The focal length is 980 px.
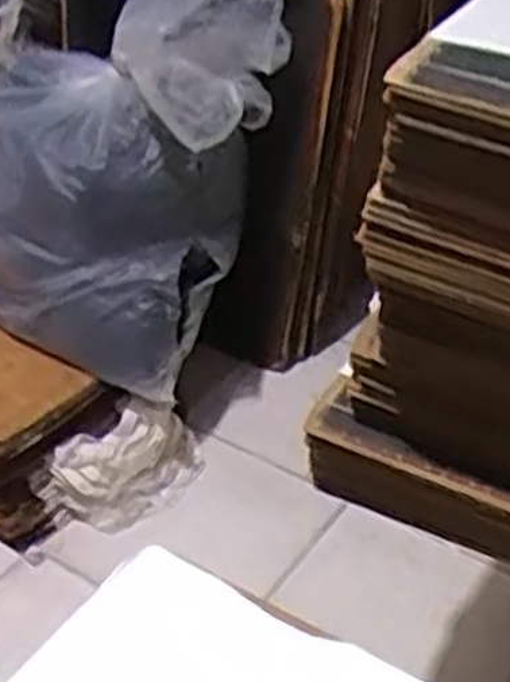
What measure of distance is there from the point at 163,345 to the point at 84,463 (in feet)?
0.835

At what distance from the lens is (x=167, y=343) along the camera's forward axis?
1.713 meters

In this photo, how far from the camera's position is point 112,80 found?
175.5 cm

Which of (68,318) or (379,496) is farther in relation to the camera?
(68,318)

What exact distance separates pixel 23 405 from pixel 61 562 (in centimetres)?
28.1

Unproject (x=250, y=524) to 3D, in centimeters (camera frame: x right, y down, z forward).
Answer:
(-0.9, 34.4, 182.1)

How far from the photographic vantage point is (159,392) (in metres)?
1.728

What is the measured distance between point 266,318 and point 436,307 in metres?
1.233

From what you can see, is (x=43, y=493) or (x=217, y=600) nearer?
(x=217, y=600)

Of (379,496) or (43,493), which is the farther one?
(43,493)

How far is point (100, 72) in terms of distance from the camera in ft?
5.946

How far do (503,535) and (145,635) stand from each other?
399mm

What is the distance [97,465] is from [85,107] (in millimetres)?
621

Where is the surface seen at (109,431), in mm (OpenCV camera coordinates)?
(-263, 166, 1802)

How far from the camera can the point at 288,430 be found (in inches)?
77.91

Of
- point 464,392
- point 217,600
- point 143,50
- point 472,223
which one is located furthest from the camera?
point 143,50

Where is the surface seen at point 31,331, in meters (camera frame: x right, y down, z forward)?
(-0.399, -0.015, 1.794)

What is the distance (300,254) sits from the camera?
2022mm

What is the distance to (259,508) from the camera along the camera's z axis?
1822mm

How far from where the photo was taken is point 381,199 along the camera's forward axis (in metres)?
0.840

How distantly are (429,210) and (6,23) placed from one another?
5.970ft

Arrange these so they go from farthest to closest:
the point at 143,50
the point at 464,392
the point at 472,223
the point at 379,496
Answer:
1. the point at 143,50
2. the point at 379,496
3. the point at 464,392
4. the point at 472,223

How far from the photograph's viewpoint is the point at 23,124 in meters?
1.731
